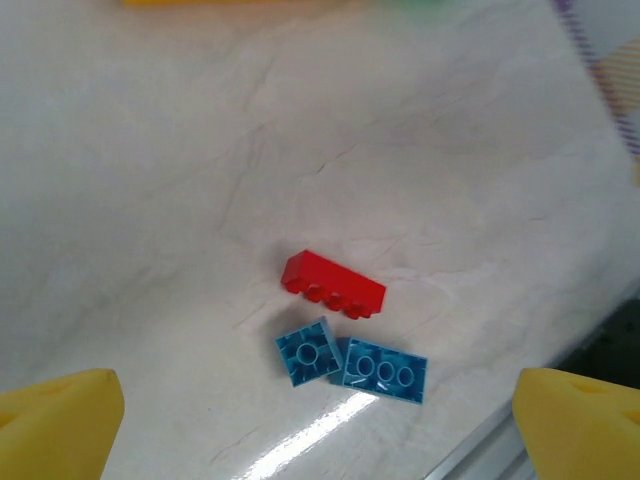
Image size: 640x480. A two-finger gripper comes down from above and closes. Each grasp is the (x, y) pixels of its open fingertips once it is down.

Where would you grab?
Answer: [[289, 309], [312, 393]]

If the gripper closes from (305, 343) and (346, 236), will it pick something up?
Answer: No

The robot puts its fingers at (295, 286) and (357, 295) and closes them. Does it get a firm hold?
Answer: No

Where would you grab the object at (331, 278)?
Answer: [[280, 249], [370, 321]]

